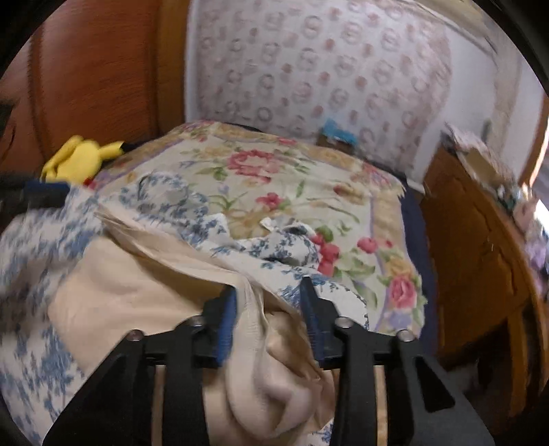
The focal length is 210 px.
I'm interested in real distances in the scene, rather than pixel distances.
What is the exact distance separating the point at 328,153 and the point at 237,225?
2.456 feet

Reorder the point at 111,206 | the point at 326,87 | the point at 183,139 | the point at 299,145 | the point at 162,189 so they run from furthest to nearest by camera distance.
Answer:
the point at 326,87 > the point at 299,145 > the point at 183,139 > the point at 162,189 > the point at 111,206

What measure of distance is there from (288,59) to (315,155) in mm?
1034

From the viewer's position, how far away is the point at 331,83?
136.0cm

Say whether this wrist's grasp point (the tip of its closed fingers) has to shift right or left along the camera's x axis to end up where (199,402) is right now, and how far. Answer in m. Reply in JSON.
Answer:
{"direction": "left", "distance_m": 0.019}

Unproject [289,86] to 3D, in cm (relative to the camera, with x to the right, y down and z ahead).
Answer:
(17.5, -117.7, 148.4)

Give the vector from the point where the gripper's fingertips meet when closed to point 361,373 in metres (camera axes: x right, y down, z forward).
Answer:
(0.026, 0.006, -0.083)

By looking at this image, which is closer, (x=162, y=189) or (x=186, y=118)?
(x=162, y=189)

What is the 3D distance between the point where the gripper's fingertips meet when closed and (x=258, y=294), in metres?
0.062

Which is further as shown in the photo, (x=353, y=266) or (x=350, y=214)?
(x=350, y=214)

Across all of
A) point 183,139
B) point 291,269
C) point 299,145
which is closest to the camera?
point 291,269

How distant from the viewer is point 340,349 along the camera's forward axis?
0.063 m

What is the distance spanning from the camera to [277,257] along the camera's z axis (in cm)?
48.5

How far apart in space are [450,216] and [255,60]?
1.931 meters

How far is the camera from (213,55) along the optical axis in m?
1.422

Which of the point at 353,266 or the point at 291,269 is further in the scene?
the point at 353,266

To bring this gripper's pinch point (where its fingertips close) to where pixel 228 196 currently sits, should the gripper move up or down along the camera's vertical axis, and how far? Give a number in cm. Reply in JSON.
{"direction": "up", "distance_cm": 14.4}

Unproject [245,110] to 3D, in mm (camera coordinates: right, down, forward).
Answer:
(-219, -1084, 1742)

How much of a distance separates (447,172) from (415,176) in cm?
40.6

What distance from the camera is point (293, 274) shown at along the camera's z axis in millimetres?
216

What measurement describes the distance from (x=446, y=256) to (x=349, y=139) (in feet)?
3.683

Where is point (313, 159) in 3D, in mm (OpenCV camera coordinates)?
(225, -342, 1020)

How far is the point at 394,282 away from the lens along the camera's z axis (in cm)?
53.6

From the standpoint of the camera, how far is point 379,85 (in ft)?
3.982

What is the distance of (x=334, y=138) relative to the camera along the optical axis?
4.903ft

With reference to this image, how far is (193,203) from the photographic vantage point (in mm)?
586

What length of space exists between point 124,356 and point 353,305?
0.203m
